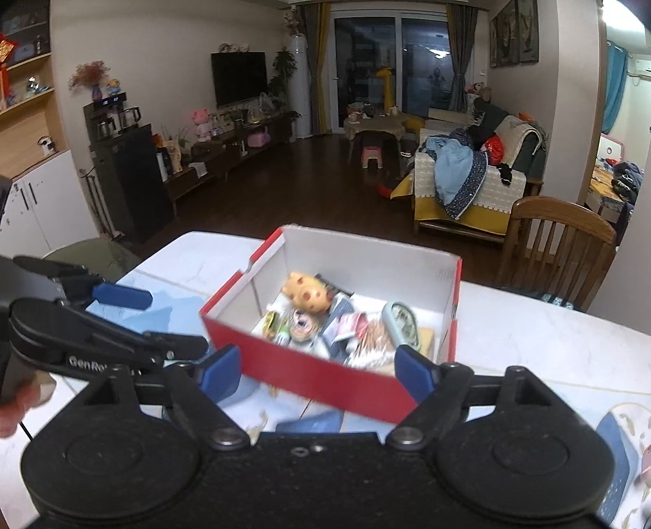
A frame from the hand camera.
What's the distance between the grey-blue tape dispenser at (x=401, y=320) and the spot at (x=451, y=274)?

0.11 m

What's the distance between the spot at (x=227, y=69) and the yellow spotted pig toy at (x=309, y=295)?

3.71 m

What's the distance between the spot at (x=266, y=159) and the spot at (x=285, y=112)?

1.02 m

